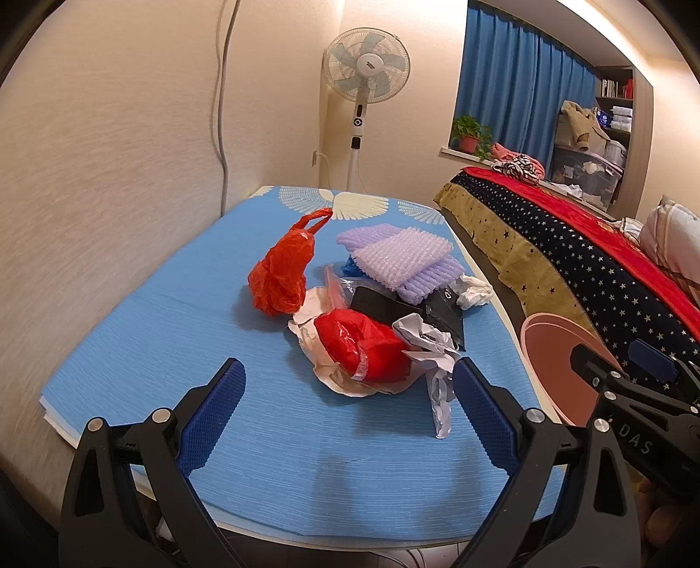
1. between pixel [375, 470] and pixel [271, 252] which is further from camera
pixel [271, 252]
2. Depth of pixel [450, 133] from the viewer? [centimeters]
around 158.4 centimeters
3. For pixel [211, 148] and pixel [295, 79], which is farther from the camera?
pixel [295, 79]
4. Compare the depth of pixel [260, 123] and pixel [466, 422]; which is closer to the camera?
pixel [466, 422]
5. dist pixel [466, 422] to pixel [450, 133]? [centimeters]
around 192.6 centimeters
6. what's the real distance pixel [271, 252] to pixel [260, 123]
[centimeters]
around 51.0 centimeters
